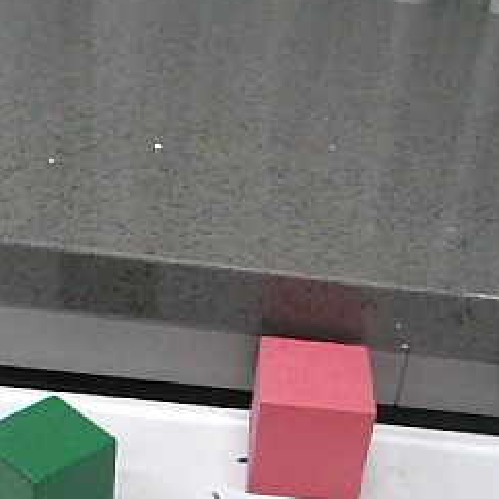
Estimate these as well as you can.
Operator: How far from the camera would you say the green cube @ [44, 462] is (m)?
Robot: 0.459
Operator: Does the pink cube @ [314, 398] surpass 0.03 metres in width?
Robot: Yep
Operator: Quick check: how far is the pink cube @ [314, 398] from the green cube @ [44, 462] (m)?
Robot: 0.135
